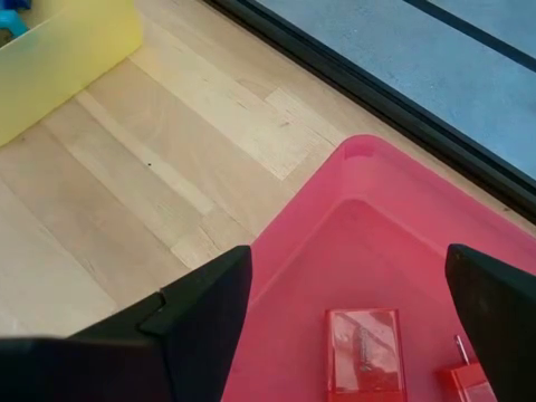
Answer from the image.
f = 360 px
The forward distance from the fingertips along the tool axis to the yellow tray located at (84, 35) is 21.6 cm.
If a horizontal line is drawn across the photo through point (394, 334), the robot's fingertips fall above it.
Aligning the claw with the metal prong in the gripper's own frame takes 8.4 cm right and 12.4 cm down.
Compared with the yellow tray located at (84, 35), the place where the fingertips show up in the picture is lower.
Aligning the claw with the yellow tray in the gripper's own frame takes 19.8 cm left and 7.8 cm up.
